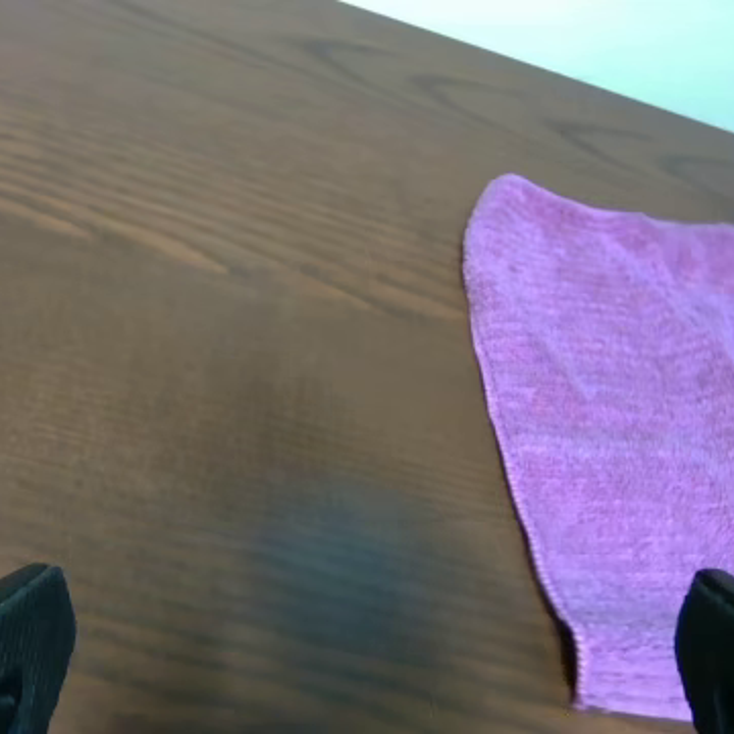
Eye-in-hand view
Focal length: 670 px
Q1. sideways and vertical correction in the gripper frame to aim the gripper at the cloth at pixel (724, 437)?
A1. Right by 174 mm, down by 100 mm

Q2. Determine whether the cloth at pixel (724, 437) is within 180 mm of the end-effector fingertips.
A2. Nope

